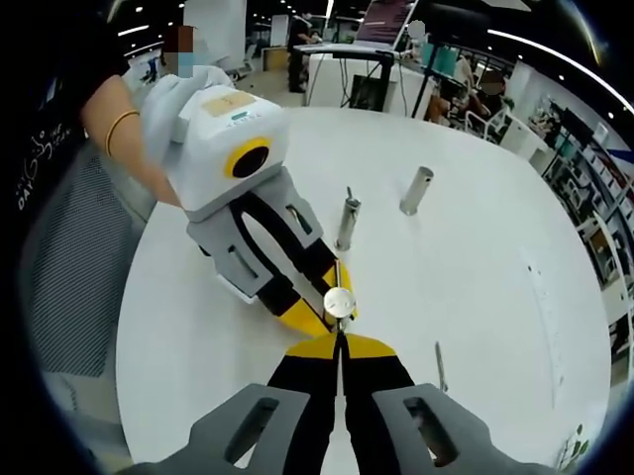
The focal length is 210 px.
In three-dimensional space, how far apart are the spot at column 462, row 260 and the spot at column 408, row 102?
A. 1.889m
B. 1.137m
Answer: A. 1.889m
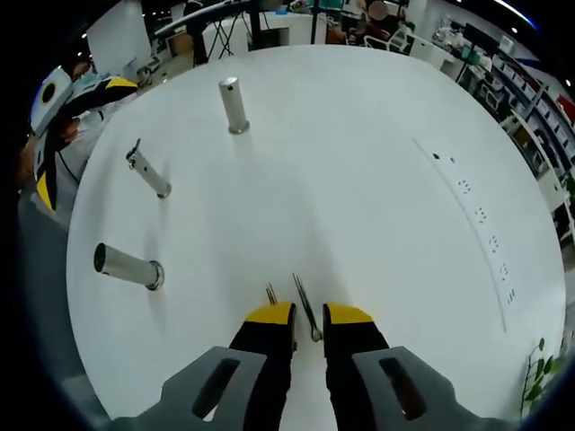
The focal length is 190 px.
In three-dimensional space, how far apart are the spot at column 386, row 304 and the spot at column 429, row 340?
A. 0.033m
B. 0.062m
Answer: B. 0.062m
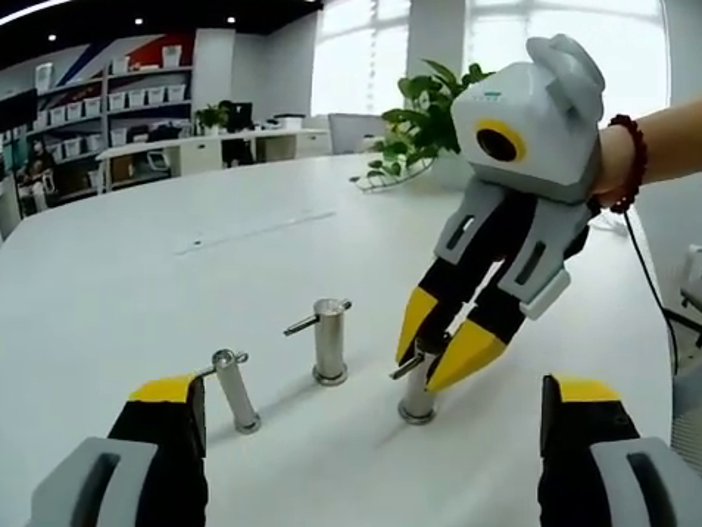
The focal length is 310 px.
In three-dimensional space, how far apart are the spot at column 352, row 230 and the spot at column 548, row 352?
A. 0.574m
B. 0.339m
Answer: B. 0.339m
